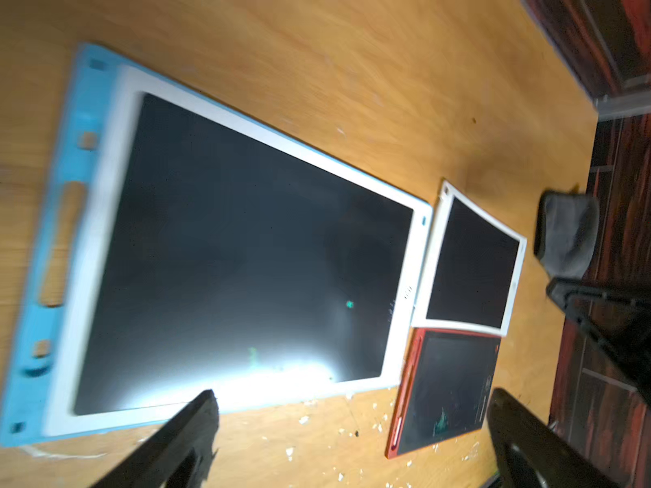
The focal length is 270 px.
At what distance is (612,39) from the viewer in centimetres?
43.2

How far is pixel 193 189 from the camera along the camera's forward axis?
0.178m

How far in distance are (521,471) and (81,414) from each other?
0.211 meters

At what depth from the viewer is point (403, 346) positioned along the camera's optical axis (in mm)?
301

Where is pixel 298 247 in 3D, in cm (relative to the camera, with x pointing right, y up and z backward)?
(-2.0, -0.3, -22.0)

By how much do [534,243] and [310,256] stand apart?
0.464m

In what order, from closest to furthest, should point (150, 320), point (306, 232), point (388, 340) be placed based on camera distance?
point (150, 320) < point (306, 232) < point (388, 340)

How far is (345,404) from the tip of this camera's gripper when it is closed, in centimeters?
19.7

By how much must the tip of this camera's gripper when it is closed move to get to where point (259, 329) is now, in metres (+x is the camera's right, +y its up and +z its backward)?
(-0.056, -0.009, -0.115)

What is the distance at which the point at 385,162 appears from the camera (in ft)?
0.864

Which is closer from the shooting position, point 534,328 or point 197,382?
point 197,382

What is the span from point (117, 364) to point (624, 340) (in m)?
0.331

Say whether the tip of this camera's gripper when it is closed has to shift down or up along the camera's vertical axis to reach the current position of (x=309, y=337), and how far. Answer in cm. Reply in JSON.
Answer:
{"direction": "down", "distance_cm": 2.3}

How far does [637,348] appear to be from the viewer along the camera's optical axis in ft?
0.565

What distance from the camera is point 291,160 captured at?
0.690ft

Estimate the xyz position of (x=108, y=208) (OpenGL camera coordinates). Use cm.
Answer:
(-11.7, 1.8, -15.8)

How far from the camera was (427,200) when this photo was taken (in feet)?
0.987

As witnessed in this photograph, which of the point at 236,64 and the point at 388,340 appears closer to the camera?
the point at 236,64

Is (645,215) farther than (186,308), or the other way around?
(645,215)

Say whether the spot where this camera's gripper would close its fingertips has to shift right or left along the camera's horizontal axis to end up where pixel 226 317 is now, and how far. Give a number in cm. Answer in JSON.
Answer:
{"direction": "left", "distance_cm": 7.6}

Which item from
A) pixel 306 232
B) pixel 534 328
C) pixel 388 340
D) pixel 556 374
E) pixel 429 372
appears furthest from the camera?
pixel 556 374

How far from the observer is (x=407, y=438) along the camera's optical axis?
1.050ft

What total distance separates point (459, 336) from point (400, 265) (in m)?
0.160

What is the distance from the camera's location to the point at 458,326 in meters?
0.357

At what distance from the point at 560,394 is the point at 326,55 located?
0.872 m

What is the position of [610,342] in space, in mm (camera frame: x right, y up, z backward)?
(206, -67, -181)

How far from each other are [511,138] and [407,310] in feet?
1.001
